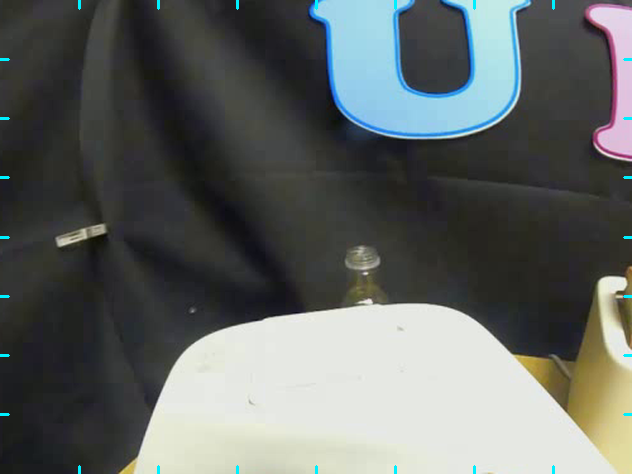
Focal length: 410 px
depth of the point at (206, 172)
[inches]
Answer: Along the camera's viewing axis, the point at (206, 172) is 28 inches out.
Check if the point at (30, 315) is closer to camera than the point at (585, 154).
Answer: No
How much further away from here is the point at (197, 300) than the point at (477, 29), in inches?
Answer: With the point at (477, 29) set to zero depth, the point at (197, 300) sits at 13 inches.
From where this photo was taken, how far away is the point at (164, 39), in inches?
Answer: The distance between the lens and the point at (164, 39) is 26 inches.
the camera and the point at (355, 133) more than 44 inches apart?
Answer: No
